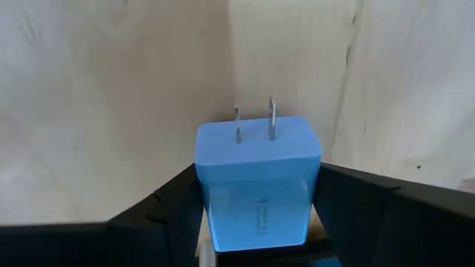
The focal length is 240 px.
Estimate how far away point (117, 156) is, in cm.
11.7
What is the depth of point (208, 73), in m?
0.096
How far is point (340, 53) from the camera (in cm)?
9.6
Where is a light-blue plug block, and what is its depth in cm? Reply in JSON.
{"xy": [257, 186], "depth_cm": 8.6}
